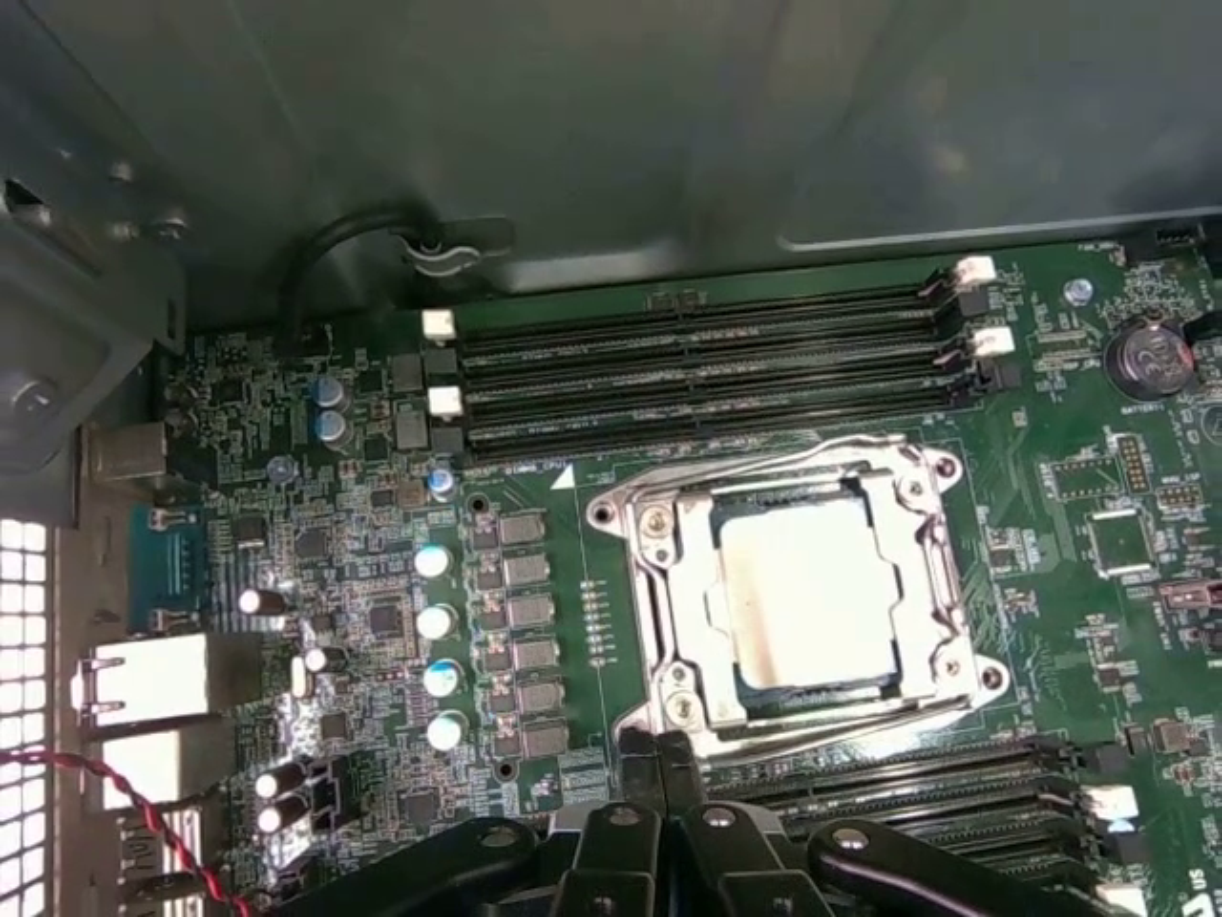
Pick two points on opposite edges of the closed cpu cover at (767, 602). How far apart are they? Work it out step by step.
Actual size: about 8.3 cm
Edge pixels: (638, 623), (955, 572)
Size in the image = sqrt((955 - 638)^2 + (623 - 572)^2) = 321 px
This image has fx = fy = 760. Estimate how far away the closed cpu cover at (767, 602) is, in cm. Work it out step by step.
Depth = focal length * actual size / size in the image = 760 * 8.3 / 321 = 19.7 cm
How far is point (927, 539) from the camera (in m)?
0.195
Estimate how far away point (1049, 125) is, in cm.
16.6
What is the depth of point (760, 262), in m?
0.214
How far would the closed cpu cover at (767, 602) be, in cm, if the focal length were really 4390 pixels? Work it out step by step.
Depth = focal length * actual size / size in the image = 4390 * 8.3 / 321 = 113.5 cm
